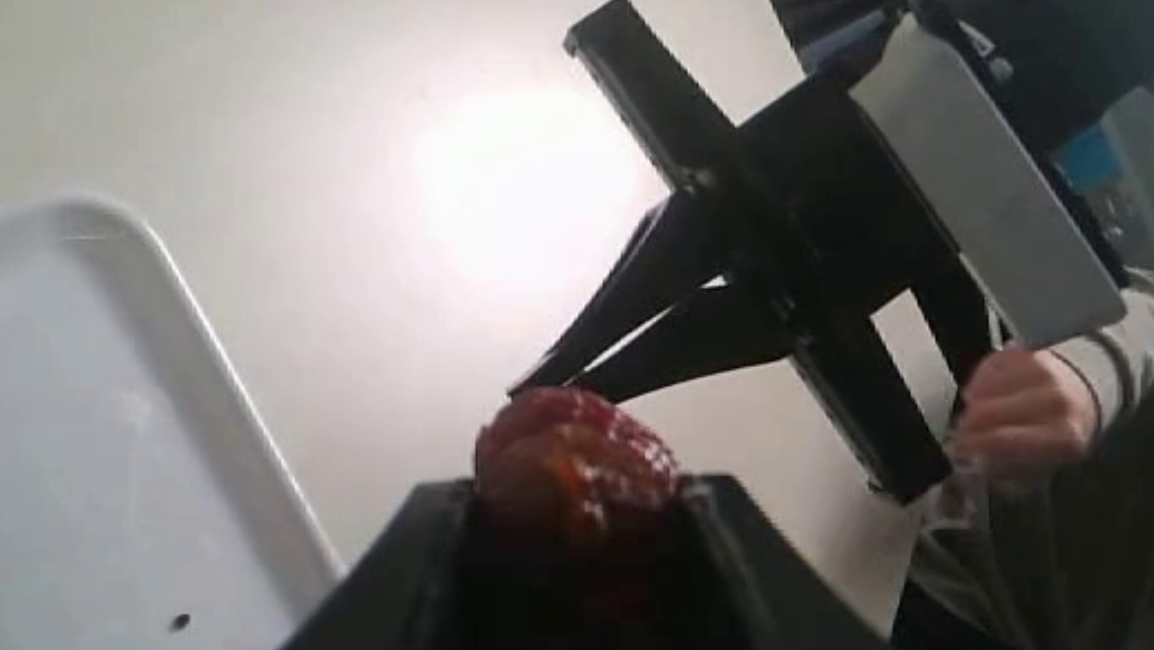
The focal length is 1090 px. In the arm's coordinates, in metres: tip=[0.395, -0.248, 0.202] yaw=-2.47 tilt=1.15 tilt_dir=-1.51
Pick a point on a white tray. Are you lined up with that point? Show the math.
White tray: at (43, 380)
Spot straight below the gripper: (578, 557)
Gap right in the image ≈ 0.045 m, ignoring height (the point only appears left of the landing spot because of the viewpoint)
Gap up in the image ≈ 0.088 m
Image right, in the arm's axes = (cos(yaw), sin(yaw)) = (cos(-2.47), sin(-2.47)) = (-0.783, -0.622)
Image up, in the arm's axes = (-sin(yaw), cos(yaw)) = (0.622, -0.783)
Move = gap right × image right + gap up × image up = 0.045 × (-0.783, -0.622) + 0.088 × (0.622, -0.783) = (0.020, -0.097) m
Target = tip + move = (0.395, -0.248) + (0.020, -0.097) = (0.415, -0.345) m
Length of the move = √(0.020² + (-0.097)²) = 0.099 m
Lined up (within 0.02 m)? 0.099 ≥ 0.02, so no
